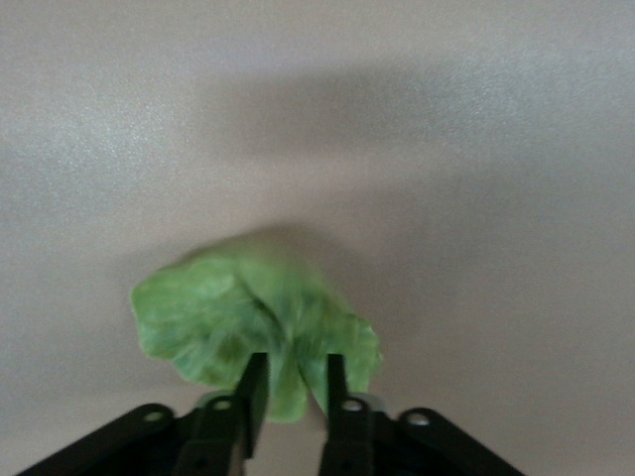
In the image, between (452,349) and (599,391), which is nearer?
(452,349)

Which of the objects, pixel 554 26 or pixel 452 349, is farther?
pixel 452 349

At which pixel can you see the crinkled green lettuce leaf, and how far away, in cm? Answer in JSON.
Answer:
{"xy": [253, 332], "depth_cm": 16.8}

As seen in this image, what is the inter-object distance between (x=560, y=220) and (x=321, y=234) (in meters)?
0.122

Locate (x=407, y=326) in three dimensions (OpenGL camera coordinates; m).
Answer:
(0.045, -0.044, -0.198)

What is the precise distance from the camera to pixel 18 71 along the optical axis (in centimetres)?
14.7

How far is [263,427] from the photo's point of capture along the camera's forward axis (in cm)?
20.4

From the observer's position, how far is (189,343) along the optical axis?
0.552 ft

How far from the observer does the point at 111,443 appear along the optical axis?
0.102 m

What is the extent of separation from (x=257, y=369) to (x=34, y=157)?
125 mm

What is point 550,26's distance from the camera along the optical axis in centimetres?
16.7

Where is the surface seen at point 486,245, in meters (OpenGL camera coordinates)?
(0.083, -0.002, -0.192)

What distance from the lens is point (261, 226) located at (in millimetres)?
175

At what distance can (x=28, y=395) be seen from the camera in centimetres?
18.3

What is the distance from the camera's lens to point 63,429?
190mm

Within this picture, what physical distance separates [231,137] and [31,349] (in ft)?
0.446

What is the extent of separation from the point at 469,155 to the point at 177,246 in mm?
141

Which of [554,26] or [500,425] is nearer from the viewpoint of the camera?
[554,26]
